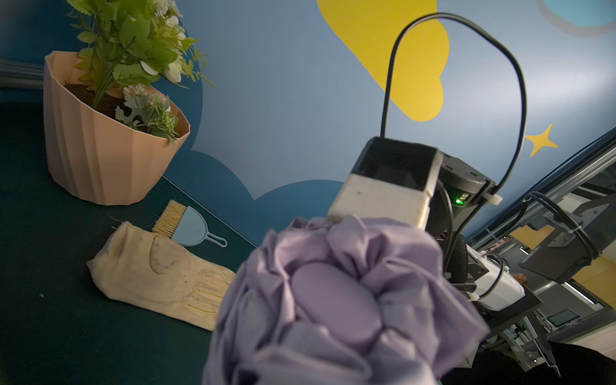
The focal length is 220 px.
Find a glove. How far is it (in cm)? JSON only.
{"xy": [149, 266], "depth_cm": 38.0}
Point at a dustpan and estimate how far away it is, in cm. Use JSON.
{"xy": [191, 229], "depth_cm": 49.3}
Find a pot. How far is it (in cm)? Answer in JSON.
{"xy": [99, 160], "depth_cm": 33.7}
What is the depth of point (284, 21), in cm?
44.4
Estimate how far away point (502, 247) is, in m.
0.573
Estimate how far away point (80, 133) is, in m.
0.307
